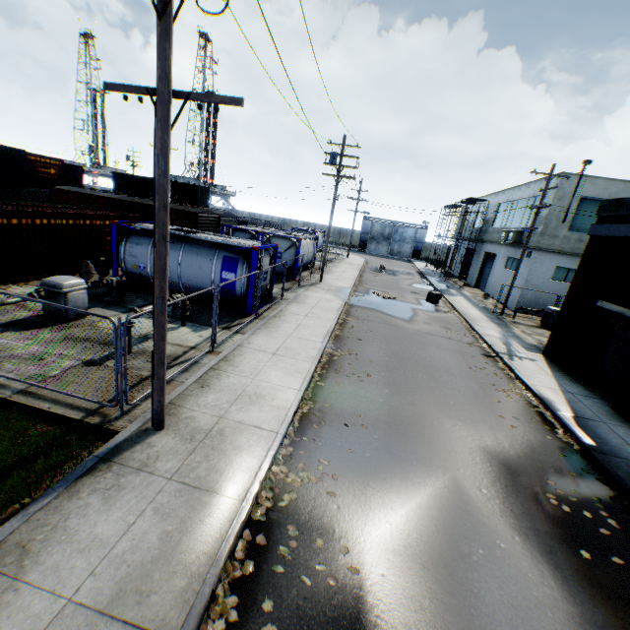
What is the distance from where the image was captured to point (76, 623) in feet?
11.3

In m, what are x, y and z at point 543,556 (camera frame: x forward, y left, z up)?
(5.33, -3.87, -4.09)

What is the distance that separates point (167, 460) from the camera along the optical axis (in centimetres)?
575

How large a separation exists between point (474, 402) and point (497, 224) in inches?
1084

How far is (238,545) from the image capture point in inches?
183

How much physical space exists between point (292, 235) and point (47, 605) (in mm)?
22225

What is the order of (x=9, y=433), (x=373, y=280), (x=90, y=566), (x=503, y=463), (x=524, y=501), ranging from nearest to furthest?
(x=90, y=566)
(x=9, y=433)
(x=524, y=501)
(x=503, y=463)
(x=373, y=280)

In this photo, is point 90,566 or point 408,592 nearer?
point 90,566

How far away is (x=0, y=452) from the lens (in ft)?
17.7

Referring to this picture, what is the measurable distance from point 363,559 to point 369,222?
5724 cm

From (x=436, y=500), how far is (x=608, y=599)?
8.55 feet

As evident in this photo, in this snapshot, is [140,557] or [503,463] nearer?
[140,557]

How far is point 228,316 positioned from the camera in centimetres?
1347

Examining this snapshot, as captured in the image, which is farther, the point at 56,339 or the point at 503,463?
the point at 56,339

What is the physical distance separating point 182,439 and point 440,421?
660cm

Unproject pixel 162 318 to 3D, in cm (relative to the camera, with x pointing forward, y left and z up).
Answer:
(571, 276, -6)

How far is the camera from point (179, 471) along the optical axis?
557 cm

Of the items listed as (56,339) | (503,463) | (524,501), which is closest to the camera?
(524,501)

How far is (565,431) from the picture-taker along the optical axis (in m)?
9.12

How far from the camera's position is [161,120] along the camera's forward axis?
187 inches

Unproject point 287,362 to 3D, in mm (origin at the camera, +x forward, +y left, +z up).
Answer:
(10219, 878, -1549)

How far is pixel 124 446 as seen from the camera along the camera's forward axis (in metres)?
5.89

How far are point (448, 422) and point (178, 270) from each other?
481 inches
